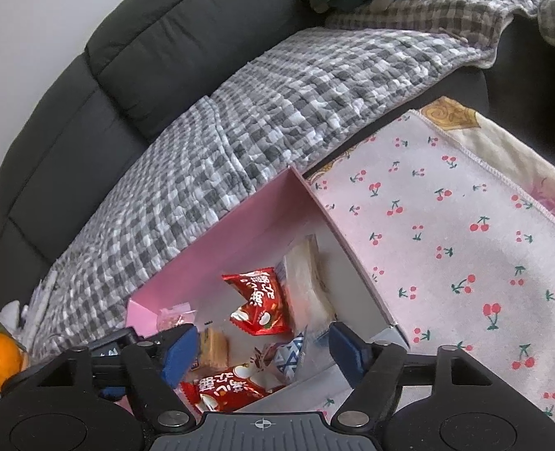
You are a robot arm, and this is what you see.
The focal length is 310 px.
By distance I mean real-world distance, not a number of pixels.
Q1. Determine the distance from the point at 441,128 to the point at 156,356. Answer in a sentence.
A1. The distance of the point at 441,128 from the point at 156,356 is about 0.298 m.

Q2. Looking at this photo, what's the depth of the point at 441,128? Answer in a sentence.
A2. In camera coordinates, the point at 441,128 has a depth of 0.260 m.

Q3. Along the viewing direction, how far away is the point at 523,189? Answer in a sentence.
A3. The depth of the point at 523,189 is 0.177 m.

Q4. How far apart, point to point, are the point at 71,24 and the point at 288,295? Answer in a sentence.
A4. The point at 71,24 and the point at 288,295 sit about 1.128 m from each other.

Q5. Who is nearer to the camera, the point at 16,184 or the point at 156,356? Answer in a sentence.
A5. Comparing the point at 16,184 and the point at 156,356, the smaller distance from the camera belongs to the point at 156,356.

